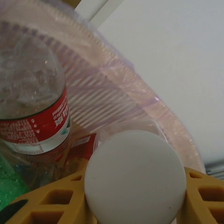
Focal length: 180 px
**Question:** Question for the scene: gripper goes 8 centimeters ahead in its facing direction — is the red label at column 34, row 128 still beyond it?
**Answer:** No.

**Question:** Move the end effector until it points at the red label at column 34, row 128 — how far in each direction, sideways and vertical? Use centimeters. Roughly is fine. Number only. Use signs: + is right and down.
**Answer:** (-7, +0)

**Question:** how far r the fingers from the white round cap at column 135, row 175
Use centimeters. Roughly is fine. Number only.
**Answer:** 3

